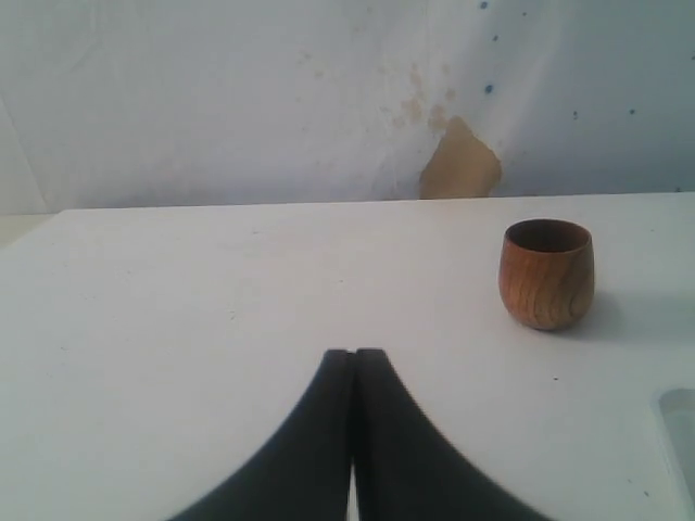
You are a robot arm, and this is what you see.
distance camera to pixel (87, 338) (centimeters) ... 51
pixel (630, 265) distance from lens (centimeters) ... 54
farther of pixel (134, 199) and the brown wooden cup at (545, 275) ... pixel (134, 199)
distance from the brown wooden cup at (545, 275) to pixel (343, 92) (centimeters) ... 42
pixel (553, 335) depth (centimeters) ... 44
